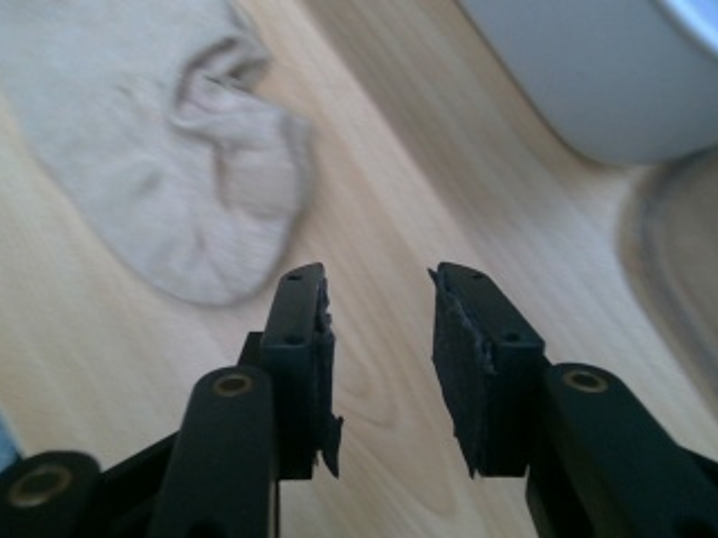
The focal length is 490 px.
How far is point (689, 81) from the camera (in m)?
0.101
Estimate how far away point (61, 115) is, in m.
0.180
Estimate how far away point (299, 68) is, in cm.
17.6
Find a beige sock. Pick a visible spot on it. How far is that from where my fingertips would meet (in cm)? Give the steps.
Where the fingertips would meet: at (378, 297), depth ≈ 11.2 cm
Beige sock: at (169, 169), depth ≈ 17.7 cm
Ahead = object depth - fingertip depth = 17.7 - 11.2 = 6.5 cm
Right of the fingertips ≈ -7.1 cm
Down from the fingertips ≈ -4.3 cm
Straight-line distance = sqrt(ahead^2 + right^2 + down^2) = sqrt(6.5^2 + (-7.1)^2 + (-4.3)^2) = 10.5 cm
